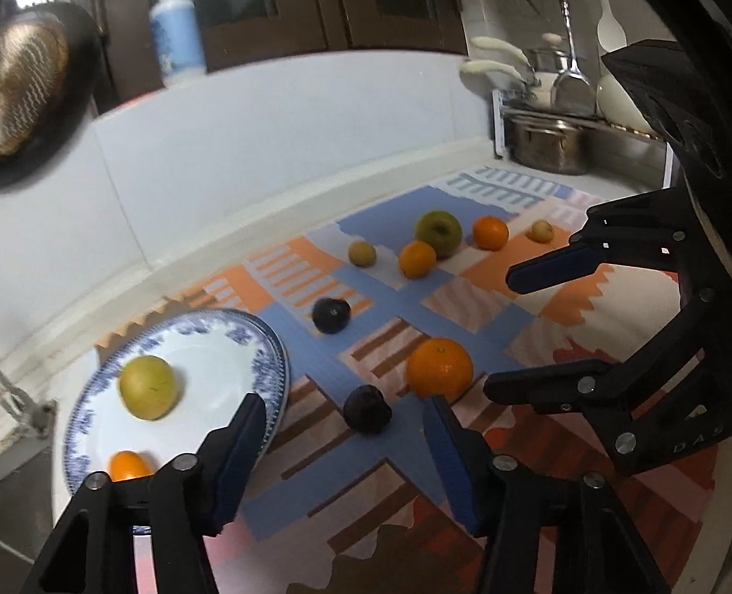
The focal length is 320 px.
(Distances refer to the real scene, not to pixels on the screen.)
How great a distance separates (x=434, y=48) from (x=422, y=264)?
57.0 centimetres

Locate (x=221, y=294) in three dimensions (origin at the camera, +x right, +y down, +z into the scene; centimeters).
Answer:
(-15.8, -0.4, 33.0)

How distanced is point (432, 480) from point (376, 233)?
30.2 cm

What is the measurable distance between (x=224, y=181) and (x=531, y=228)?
0.37m

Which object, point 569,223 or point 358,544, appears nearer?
point 358,544

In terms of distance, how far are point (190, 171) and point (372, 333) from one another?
0.942 feet

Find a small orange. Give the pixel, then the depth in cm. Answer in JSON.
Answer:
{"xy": [128, 467], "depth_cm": 13.7}

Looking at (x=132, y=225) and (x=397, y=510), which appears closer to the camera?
(x=397, y=510)

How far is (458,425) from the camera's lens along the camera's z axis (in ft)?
0.31

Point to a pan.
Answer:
[6, 97]

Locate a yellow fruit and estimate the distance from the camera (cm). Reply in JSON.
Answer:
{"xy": [147, 388], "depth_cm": 17.8}

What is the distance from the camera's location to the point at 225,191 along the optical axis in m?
0.36

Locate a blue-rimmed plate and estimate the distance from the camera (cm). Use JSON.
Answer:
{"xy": [221, 360], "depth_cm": 23.8}

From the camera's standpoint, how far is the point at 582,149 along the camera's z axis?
0.51 meters

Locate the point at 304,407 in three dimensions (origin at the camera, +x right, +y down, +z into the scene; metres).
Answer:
(-0.040, 0.071, 0.199)

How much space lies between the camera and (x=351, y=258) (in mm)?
327

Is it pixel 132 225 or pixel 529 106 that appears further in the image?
pixel 529 106

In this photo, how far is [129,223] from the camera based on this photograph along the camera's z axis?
29.7cm

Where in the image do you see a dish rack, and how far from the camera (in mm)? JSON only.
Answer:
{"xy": [499, 124], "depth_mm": 593}

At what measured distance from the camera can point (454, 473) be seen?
0.08m

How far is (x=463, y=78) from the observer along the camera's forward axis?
52.9 cm

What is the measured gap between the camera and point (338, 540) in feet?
0.41
